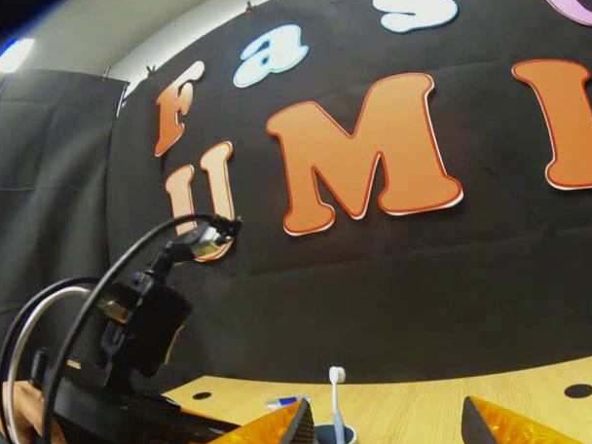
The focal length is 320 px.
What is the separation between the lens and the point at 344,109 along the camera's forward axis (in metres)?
0.59

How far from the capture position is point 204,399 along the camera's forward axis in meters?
0.62

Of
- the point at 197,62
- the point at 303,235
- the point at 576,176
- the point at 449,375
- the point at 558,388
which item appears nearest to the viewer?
the point at 558,388

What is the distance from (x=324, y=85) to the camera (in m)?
0.64

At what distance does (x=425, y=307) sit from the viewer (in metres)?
0.49

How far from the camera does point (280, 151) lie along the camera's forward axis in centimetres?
67.5

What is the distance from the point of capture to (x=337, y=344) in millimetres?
588

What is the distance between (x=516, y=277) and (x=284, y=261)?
45.5 centimetres

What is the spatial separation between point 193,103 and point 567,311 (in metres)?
1.14

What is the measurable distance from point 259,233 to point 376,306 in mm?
314

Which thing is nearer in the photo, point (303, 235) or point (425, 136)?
point (425, 136)

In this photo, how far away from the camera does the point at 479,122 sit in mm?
447

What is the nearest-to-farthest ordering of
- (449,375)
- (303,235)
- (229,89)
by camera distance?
(449,375)
(303,235)
(229,89)

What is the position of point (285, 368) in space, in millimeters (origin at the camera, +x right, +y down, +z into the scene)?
(-41, 378, 657)

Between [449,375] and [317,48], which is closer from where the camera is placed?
[449,375]

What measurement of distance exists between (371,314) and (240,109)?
25.59 inches

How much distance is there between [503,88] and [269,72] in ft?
1.85

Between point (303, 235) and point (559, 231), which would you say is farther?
point (303, 235)

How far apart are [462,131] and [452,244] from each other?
8.90 inches

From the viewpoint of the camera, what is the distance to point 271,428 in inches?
4.23

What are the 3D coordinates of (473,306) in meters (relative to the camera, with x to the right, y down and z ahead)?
(0.296, 0.157, 0.446)

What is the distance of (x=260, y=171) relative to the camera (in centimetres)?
70.5

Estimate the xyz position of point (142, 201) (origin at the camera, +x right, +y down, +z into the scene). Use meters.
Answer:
(-0.535, -0.101, 0.985)
